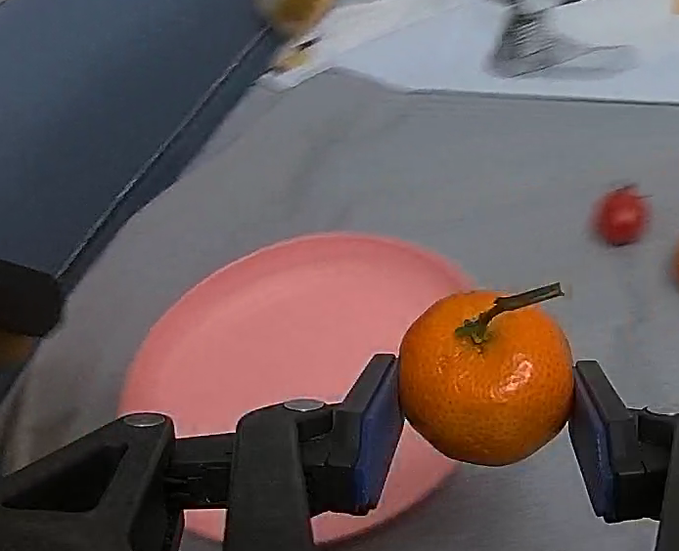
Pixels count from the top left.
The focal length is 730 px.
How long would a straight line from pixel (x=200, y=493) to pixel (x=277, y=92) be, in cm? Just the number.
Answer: 56.8
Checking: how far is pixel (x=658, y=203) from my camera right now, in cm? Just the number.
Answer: 41.5
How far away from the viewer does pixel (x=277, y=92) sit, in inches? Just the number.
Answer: 24.8
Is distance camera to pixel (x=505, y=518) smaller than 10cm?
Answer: No
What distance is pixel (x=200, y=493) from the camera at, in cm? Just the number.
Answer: 9.7
